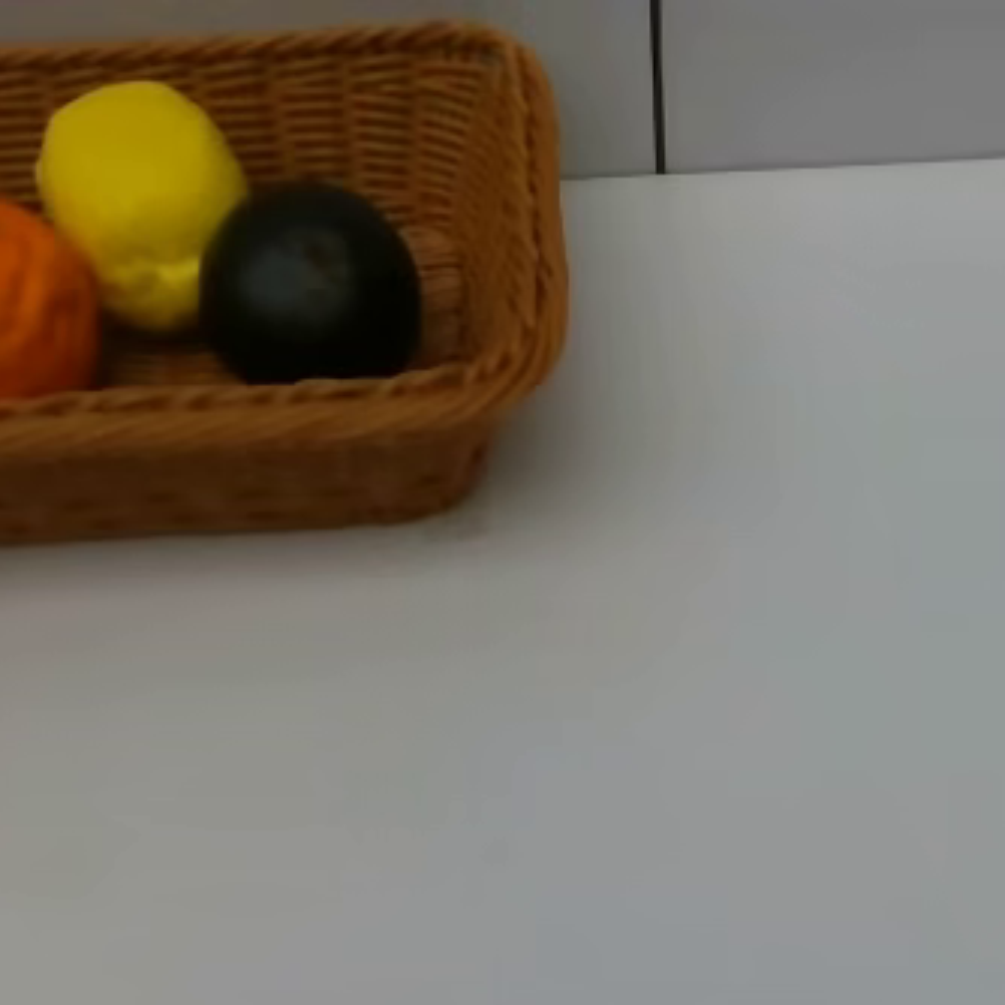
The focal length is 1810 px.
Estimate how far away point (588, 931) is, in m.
0.436
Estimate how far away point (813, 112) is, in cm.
64.1
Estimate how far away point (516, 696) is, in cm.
48.8
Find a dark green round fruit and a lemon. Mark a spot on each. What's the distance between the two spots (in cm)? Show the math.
Dark green round fruit: at (311, 284), depth: about 51.2 cm
Lemon: at (142, 179), depth: about 53.1 cm
Gap in the image plane: about 6.3 cm
Depth gap = 53.1 - 51.2 = 1.9 cm
Total distance = sqrt(gap in the image plane^2 + depth gap^2) = sqrt(6.3^2 + 1.9^2) = 6.6 cm
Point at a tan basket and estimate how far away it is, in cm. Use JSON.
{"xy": [431, 118], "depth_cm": 60.1}
